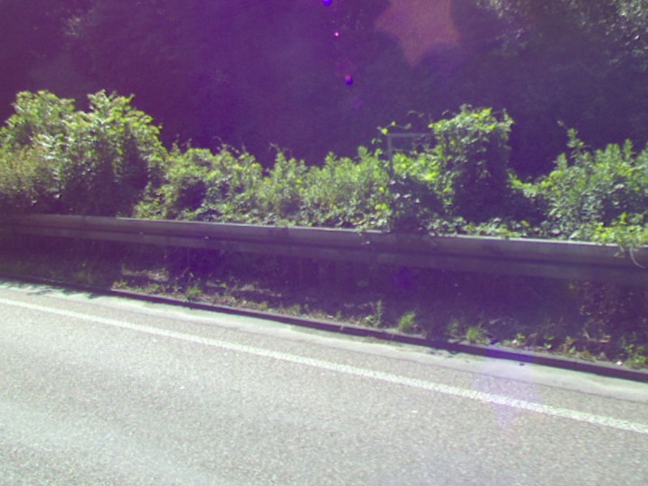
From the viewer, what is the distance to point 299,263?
9.55 meters

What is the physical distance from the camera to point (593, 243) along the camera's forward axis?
760 centimetres

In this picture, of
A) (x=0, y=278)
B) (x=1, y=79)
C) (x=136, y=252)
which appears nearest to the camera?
(x=136, y=252)

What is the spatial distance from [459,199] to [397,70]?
2224 cm

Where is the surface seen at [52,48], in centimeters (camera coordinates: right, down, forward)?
(-1609, -1125, 5025)

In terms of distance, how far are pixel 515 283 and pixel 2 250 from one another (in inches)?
373

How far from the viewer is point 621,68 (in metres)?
23.8

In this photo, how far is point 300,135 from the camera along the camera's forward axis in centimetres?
3230

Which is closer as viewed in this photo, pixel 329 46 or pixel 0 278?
pixel 0 278

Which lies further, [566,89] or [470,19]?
[470,19]

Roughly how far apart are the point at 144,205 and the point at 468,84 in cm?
1798

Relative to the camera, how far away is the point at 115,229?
11.2 metres

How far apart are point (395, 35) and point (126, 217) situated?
2182 cm

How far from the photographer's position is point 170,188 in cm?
1146

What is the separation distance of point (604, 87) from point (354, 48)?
10.5 m

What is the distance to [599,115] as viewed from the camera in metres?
24.0

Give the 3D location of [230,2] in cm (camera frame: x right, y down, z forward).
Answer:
(-403, -1004, 3601)

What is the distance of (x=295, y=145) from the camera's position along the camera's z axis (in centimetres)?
3239

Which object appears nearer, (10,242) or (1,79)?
(10,242)

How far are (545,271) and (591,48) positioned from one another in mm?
20278

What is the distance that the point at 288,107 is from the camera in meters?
33.7

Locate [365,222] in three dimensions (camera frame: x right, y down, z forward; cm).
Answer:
(43, -21, 864)

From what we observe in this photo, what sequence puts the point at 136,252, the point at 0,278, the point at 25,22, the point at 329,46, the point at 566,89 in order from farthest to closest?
1. the point at 25,22
2. the point at 329,46
3. the point at 566,89
4. the point at 0,278
5. the point at 136,252
